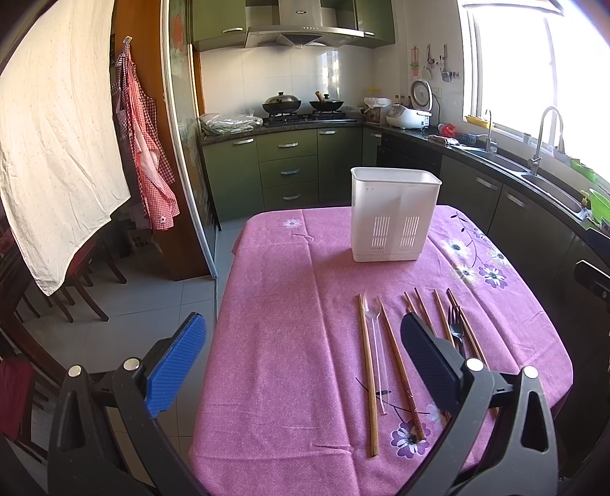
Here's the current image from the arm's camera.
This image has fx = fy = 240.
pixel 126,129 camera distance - 0.76 metres
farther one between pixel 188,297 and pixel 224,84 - Pixel 224,84
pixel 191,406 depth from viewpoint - 0.76 metres
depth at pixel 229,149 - 1.55 metres
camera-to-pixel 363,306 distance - 0.33 metres
